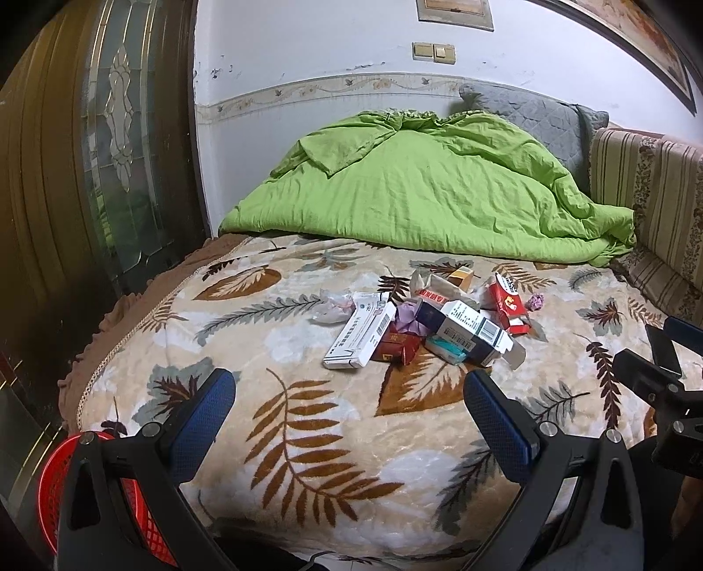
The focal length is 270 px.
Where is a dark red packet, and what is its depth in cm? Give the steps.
Location: (396, 349)
Edge pixels: (381, 340), (415, 357)
Span in pixels = sqrt((415 - 381)^2 + (357 - 340)^2) = 38 px
Real span ≈ 4.3 cm
Depth = focal length * real span / span in pixels = 270 * 4.3 / 38 = 30.6 cm
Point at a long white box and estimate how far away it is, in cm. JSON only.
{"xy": [360, 336], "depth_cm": 31.1}
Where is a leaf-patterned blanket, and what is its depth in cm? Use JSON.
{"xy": [308, 439], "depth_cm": 22.4}
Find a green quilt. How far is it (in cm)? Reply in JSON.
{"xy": [431, 206], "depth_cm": 66.2}
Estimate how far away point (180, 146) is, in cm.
85.3
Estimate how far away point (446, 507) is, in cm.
16.3
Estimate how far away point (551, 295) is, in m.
0.42
